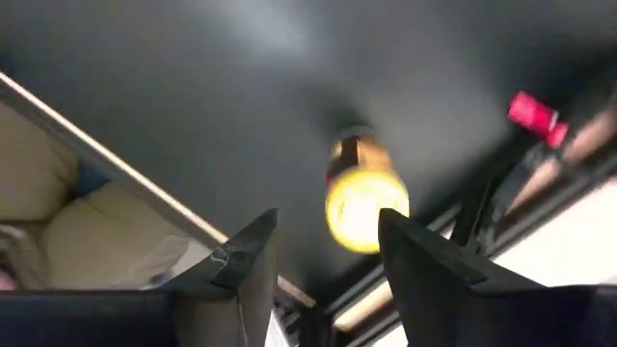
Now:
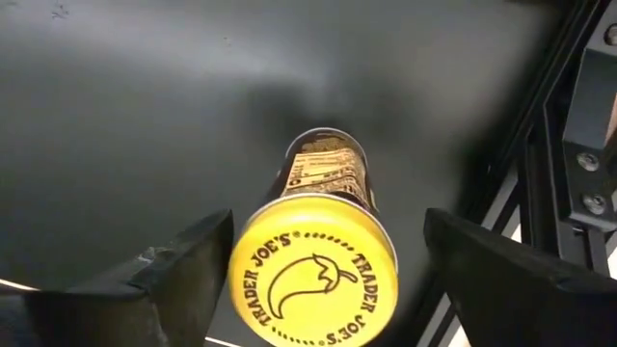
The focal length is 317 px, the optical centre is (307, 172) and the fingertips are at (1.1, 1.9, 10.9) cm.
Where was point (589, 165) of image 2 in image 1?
[496, 217]
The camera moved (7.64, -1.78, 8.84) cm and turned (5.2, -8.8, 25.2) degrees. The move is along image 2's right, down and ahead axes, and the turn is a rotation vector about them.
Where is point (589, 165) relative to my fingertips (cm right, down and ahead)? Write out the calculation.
Match in image 1: (496, 217)
Lens distortion: small, but the parallax is too slight for a reliable depth
Depth ~ 12.9 cm
Right of the camera ~ 11.7 cm
Down from the camera ~ -0.3 cm
Offset = (right, down, depth) - fingertips = (11.7, -0.3, 12.9) - (1.1, 1.9, 10.9) = (10.6, -2.2, 2.0) cm
Between the fingers? no
